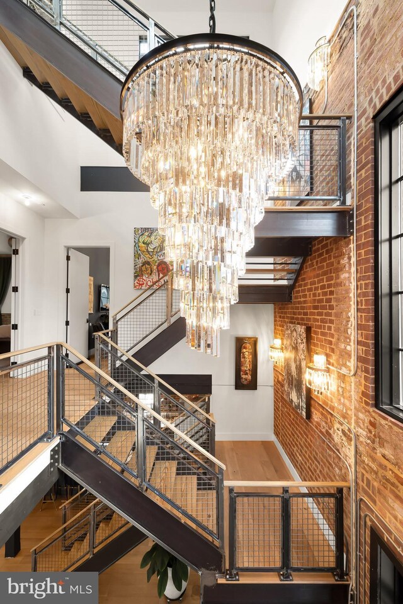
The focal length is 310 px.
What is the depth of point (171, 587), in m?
3.404
